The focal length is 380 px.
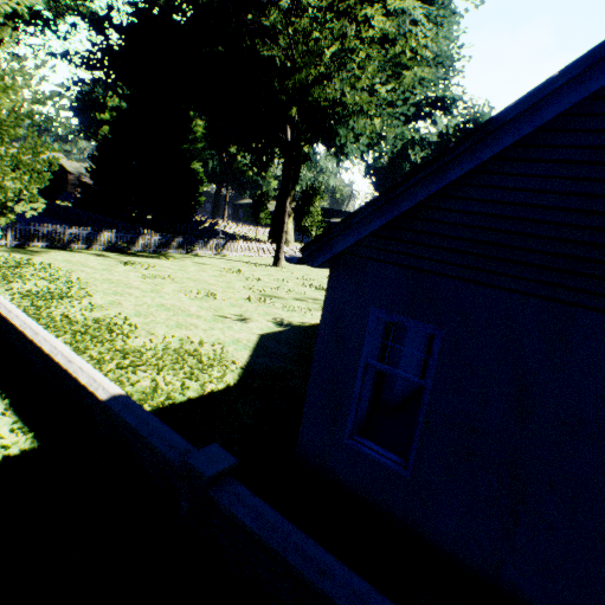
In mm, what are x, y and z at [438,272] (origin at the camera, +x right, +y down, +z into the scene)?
(1708, -383, 4685)

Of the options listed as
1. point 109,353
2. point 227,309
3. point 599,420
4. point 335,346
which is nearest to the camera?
point 599,420

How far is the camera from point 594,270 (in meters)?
3.72

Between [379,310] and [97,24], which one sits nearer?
[379,310]

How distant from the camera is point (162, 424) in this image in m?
5.40

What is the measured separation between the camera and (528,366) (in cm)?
416

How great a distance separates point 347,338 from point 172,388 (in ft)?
14.0

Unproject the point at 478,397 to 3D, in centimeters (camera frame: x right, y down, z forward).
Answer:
(209, 111, 451)

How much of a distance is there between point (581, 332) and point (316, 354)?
3.42 m

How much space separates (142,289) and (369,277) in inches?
498

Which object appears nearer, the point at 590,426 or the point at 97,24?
the point at 590,426

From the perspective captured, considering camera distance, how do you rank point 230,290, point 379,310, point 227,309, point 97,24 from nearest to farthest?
point 379,310, point 227,309, point 230,290, point 97,24

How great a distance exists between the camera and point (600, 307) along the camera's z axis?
147 inches

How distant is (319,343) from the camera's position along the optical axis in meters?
5.90

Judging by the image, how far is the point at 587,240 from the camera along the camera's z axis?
147 inches

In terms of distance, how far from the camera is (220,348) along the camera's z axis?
1068 cm

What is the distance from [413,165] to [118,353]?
66.0m

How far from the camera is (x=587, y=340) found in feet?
12.5

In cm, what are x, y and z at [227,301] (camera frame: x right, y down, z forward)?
(-312, -10, 1602)

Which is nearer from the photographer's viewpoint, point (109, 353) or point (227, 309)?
point (109, 353)

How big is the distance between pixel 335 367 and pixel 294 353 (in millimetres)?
5649

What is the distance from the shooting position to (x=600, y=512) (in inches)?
153

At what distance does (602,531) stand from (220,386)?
6.71m
